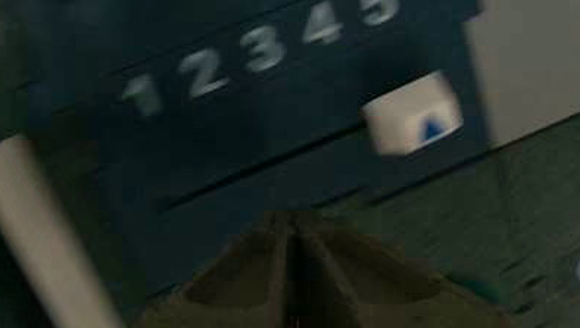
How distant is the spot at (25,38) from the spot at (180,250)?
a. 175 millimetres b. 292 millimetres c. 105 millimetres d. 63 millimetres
d.
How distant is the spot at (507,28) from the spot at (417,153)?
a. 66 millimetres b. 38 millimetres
b.
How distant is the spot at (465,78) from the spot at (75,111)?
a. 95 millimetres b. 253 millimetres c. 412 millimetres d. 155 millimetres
a.
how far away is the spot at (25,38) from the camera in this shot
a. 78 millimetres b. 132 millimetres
b.
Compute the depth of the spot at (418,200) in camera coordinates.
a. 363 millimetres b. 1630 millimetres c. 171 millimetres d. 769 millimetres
c.
